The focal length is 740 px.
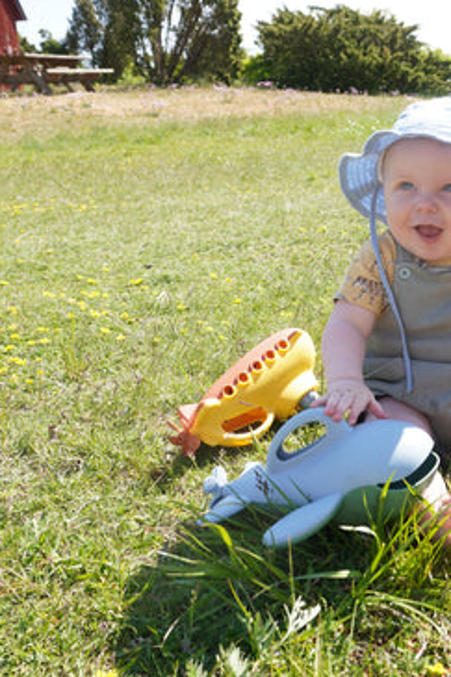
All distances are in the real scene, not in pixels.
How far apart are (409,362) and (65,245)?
363 centimetres

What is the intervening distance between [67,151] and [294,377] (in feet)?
29.1

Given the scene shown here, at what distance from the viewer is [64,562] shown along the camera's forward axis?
1981mm

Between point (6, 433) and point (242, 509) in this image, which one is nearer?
point (242, 509)

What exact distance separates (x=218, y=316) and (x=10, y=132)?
969cm

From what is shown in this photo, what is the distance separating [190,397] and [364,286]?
931mm

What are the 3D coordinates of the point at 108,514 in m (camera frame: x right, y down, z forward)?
(-0.32, 0.49, 2.15)

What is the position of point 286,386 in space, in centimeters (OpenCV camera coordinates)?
(21, 16, 251)

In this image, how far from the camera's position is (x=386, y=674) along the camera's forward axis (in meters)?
1.48

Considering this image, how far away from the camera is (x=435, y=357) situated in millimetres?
2145

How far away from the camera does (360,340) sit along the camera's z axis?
7.00 feet

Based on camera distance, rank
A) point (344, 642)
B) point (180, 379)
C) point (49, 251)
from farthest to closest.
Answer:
point (49, 251)
point (180, 379)
point (344, 642)

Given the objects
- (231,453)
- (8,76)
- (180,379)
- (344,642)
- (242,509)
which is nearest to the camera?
(344,642)

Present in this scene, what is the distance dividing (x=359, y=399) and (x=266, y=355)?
62cm

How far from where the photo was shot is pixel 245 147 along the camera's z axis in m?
10.4

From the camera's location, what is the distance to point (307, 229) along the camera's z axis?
5.32 meters

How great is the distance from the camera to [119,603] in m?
1.78

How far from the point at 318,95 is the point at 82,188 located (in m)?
12.8

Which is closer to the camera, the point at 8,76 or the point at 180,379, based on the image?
the point at 180,379

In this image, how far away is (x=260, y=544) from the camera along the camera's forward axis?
1.90 meters

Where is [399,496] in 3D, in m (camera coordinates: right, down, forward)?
(0.40, 0.36, 1.69)

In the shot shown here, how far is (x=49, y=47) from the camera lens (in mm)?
36327

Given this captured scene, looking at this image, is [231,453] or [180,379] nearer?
[231,453]
